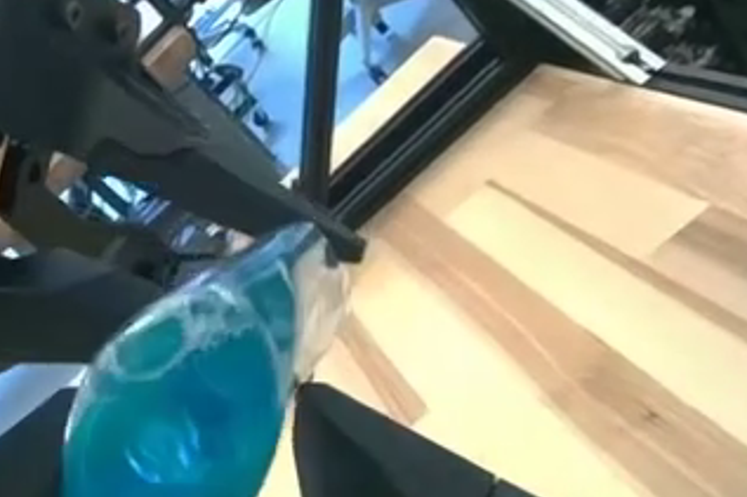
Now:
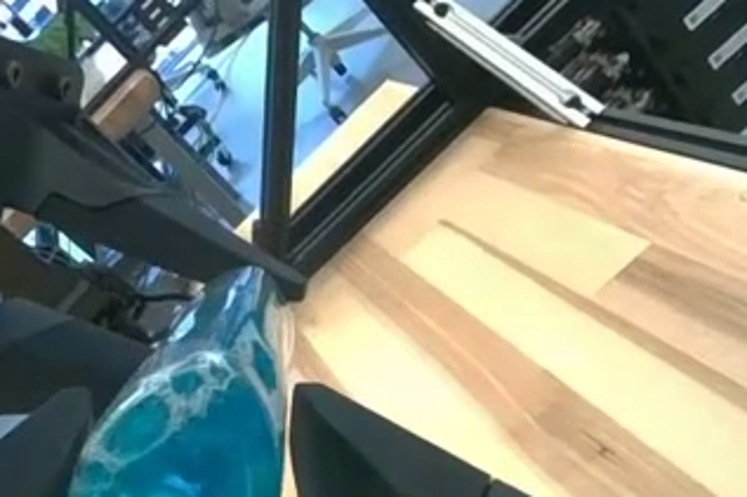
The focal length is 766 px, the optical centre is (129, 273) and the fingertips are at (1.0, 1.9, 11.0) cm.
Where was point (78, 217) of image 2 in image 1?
[131, 165]
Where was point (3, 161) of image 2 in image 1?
[57, 104]
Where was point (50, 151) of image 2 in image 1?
[105, 96]
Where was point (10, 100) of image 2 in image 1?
[67, 41]
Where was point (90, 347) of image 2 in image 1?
[132, 298]
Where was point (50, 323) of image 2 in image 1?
[95, 273]
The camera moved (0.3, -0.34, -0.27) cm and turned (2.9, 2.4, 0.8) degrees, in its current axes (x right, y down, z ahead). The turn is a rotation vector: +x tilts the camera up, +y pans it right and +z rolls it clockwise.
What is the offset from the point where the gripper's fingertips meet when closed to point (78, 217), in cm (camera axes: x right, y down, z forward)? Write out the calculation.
Match in image 1: (131, 165)
Lens distortion: small, but the shift is too small to rely on once the turn is undone
Depth by eye: about 14.6 cm
Right of the camera = (x - centre x) * depth / focal length = (78 - 129) * 14.6 / 766 = -1.0 cm
Down from the camera = (y - centre y) * depth / focal length = (217 - 273) * 14.6 / 766 = -1.1 cm
Offset = (right, down, depth) - fingertips = (-1.0, -1.1, 14.6) - (1.0, 1.9, 11.0) = (-2.0, -3.0, 3.6) cm
Between the fingers? no
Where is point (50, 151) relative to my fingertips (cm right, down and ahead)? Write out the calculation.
Match in image 1: (105, 96)
Lens distortion: small, but the shift is too small to rely on once the turn is undone
Depth by eye: about 14.4 cm
Right of the camera = (x - centre x) * depth / focal length = (50 - 129) * 14.4 / 766 = -1.5 cm
Down from the camera = (y - centre y) * depth / focal length = (151 - 273) * 14.4 / 766 = -2.3 cm
Offset = (right, down, depth) - fingertips = (-1.5, -2.3, 14.4) - (1.0, 1.9, 11.0) = (-2.5, -4.2, 3.4) cm
Between the fingers? no
